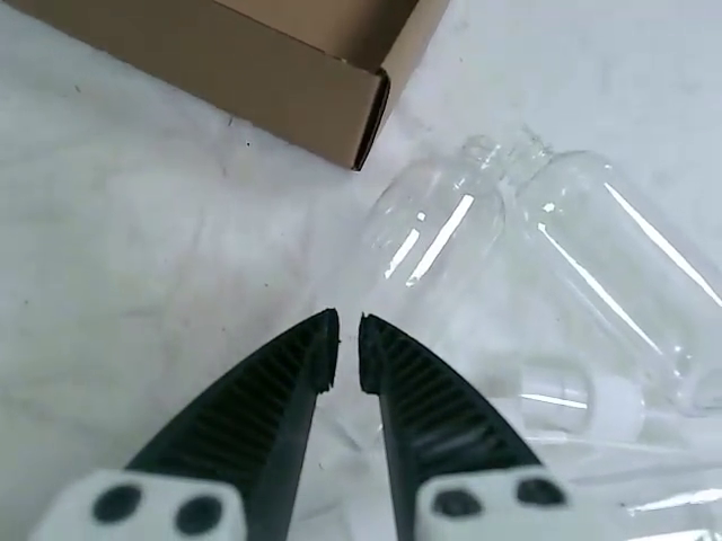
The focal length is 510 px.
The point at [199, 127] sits 0.196 m from the camera.
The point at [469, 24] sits 0.251 m from the camera.
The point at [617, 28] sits 0.283 m from the camera.
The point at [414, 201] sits 0.205 m from the camera.
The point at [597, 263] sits 0.214 m from the camera.
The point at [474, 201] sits 0.211 m from the camera.
